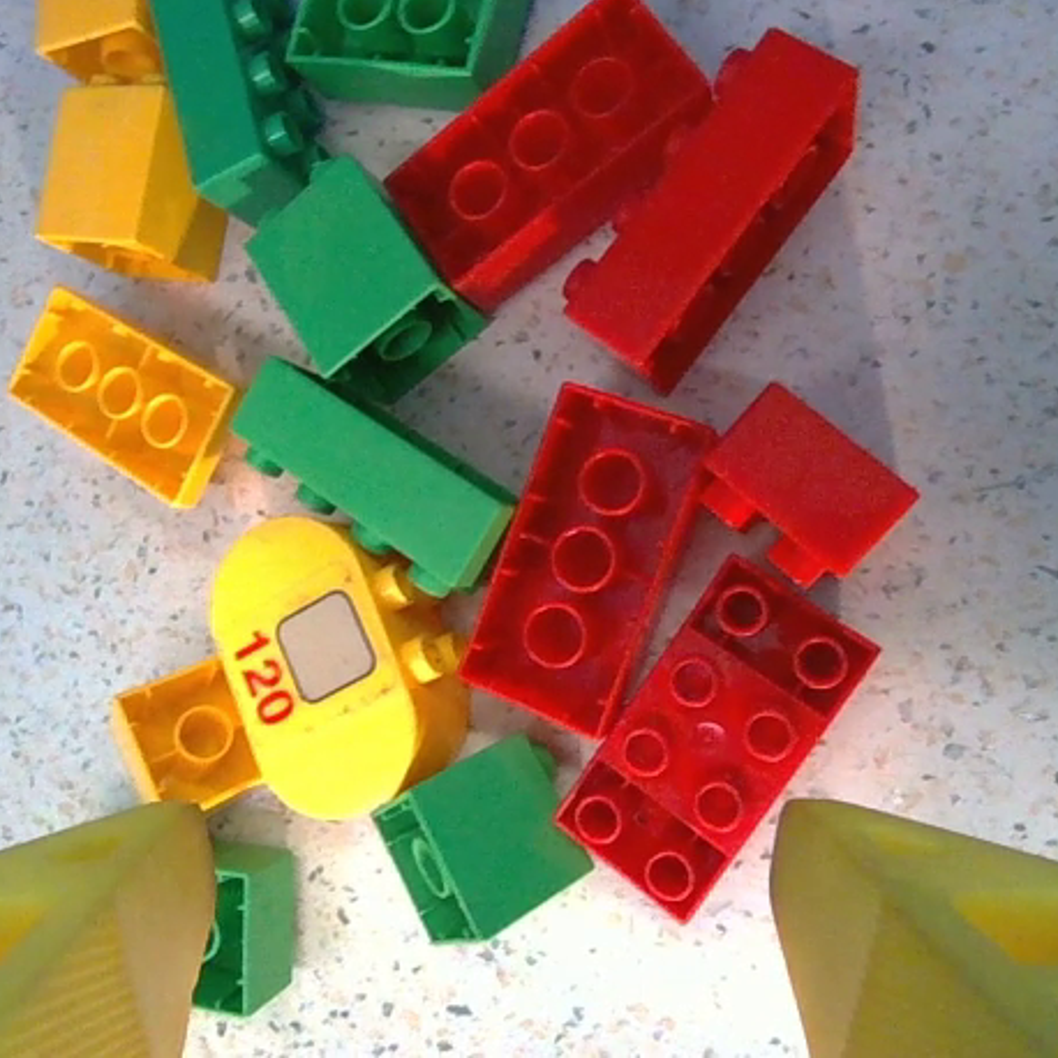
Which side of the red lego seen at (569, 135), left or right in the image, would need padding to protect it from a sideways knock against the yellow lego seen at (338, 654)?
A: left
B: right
A
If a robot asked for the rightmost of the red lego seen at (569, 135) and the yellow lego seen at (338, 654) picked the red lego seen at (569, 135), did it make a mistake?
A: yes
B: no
B
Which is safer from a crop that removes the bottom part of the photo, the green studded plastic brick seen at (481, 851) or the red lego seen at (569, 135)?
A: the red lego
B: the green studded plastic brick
A
